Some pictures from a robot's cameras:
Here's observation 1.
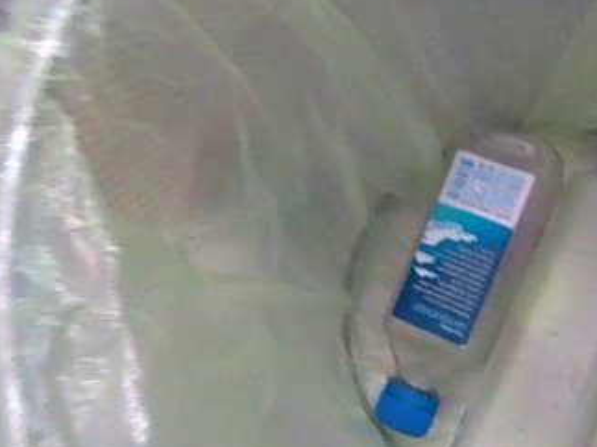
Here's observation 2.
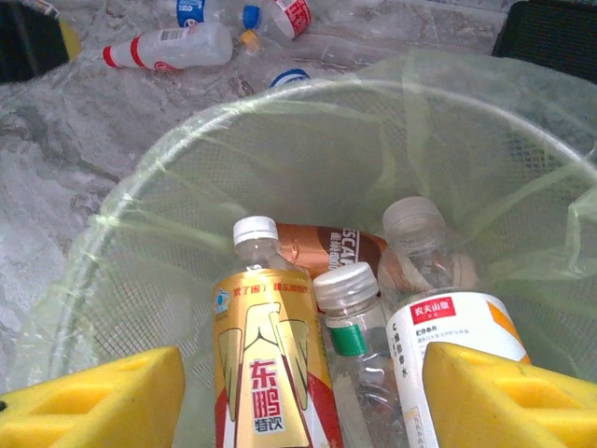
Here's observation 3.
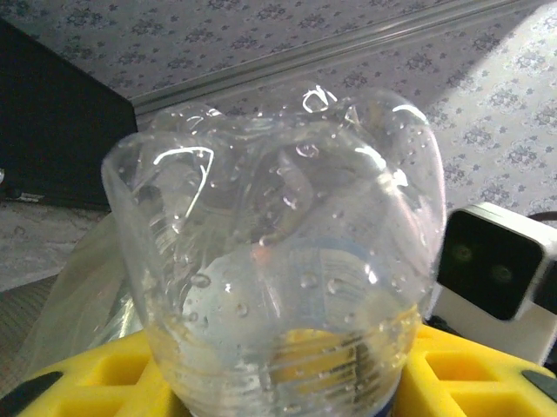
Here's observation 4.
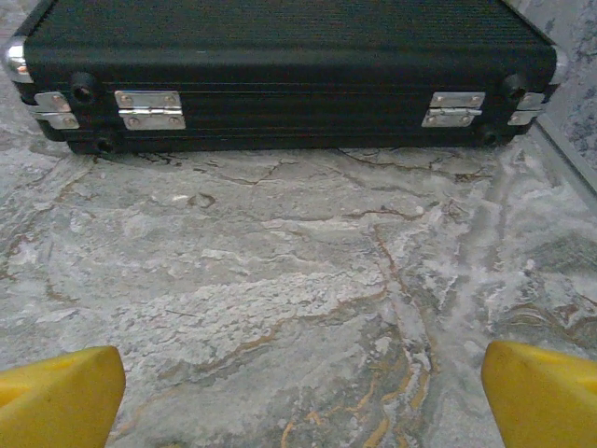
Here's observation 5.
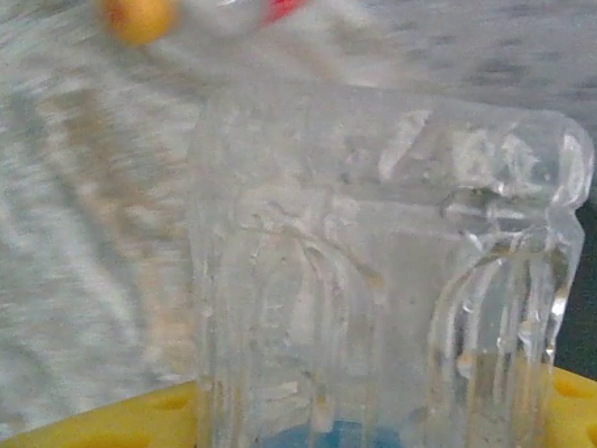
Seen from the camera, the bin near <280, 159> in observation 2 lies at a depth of 0.217 meters.
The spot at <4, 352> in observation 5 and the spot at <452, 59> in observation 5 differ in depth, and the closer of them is the spot at <4, 352> in observation 5.
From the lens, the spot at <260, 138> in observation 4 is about 0.214 meters away.
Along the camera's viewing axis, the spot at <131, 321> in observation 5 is 0.239 meters out.
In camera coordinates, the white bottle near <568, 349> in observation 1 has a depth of 0.333 meters.
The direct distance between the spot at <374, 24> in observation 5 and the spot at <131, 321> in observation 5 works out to 0.271 meters.
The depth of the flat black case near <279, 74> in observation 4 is 0.186 meters.
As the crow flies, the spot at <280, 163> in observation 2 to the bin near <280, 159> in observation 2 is 0.005 meters.
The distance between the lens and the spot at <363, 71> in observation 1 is 0.250 meters.
